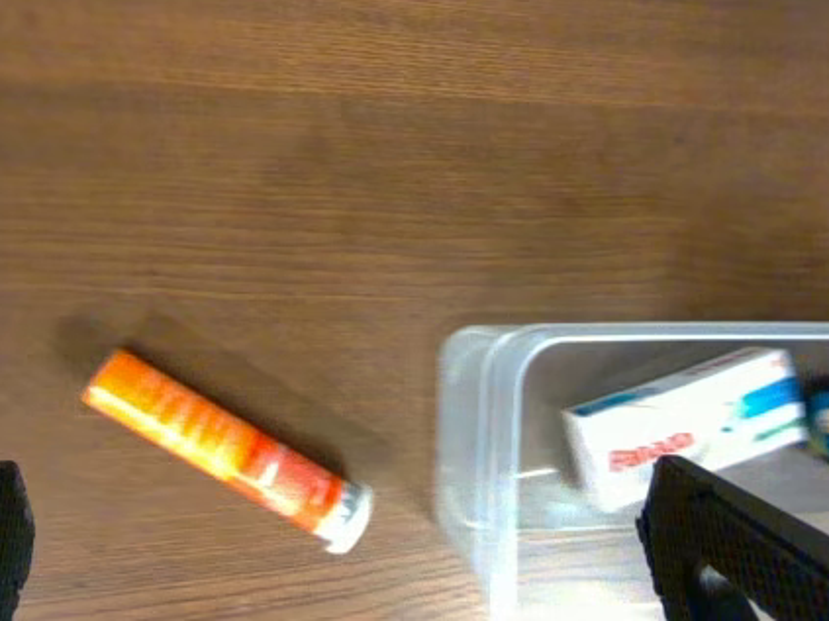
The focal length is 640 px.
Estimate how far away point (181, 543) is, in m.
0.311
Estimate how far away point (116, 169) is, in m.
0.308
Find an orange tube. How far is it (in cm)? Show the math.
Location: (134, 394)
Opposite edges: (100, 369), (363, 528)
Size in pixels = sqrt((363 - 100)^2 + (528 - 369)^2) = 307 px
Physical size: about 14.3 cm
Distance from the camera = focal length * physical size / size in pixels = 640 * 14.3 / 307 = 29.8 cm
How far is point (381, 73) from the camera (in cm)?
33.1
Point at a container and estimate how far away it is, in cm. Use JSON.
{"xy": [551, 551], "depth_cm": 34.5}
